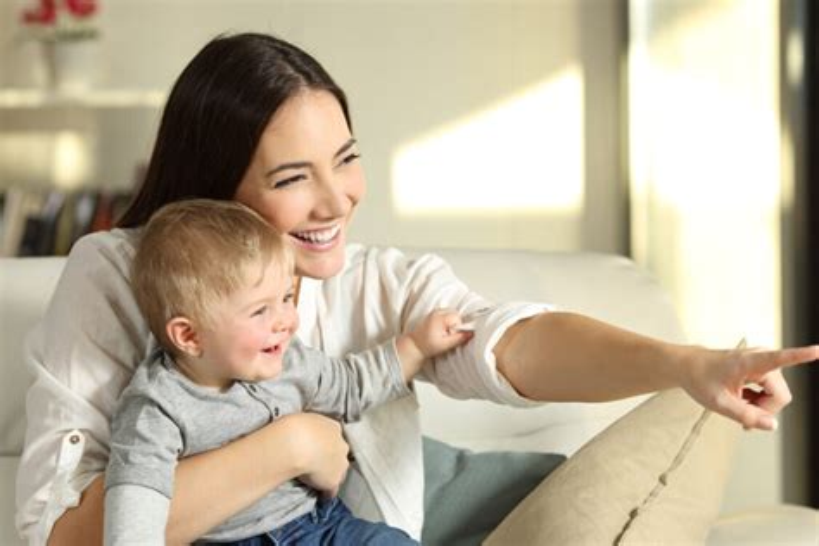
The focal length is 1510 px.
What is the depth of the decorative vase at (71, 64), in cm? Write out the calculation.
Endpoints: (45, 60), (99, 60)
Real size ≈ 16.1 cm
Apparent size = 99 - 45 = 54 px
Depth = focal length × real size / apparent size = 1510 × 16.1 / 54 = 450.2 cm
